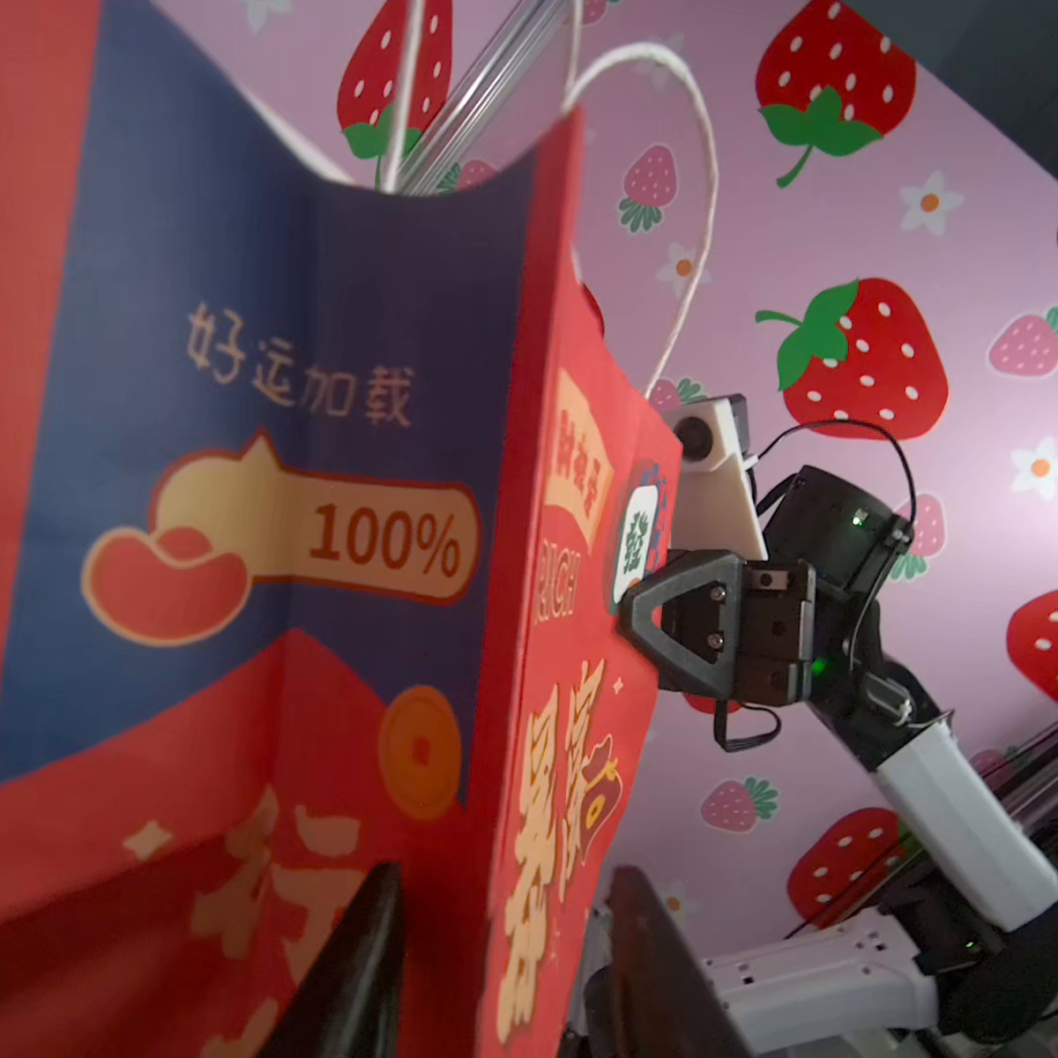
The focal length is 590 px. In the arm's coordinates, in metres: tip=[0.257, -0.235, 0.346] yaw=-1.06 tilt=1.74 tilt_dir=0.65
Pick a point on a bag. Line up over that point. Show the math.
Bag: pixel (247, 372)
Where the gripper would land: (518, 891)
Offset right in the image ≈ -0.079 m
Offset up in the image ≈ 0.009 m
Image right, in the arm's axes = (cos(yaw), sin(yaw)) = (cos(-1.06), sin(-1.06)) = (0.489, -0.872)
Image up, in the arm's axes = (-sin(yaw), cos(yaw)) = (0.872, 0.489)
Move = offset right × image right + offset up × image up = -0.079 × (0.489, -0.872) + 0.009 × (0.872, 0.489) = (-0.031, 0.073) m
New position = tip + move = (0.257, -0.235) + (-0.031, 0.073) = (0.226, -0.162) m
Distance to move = √((-0.031)² + 0.073²) = 0.079 m
Already lined up (within 0.02 m)? 0.079 ≥ 0.02, so no
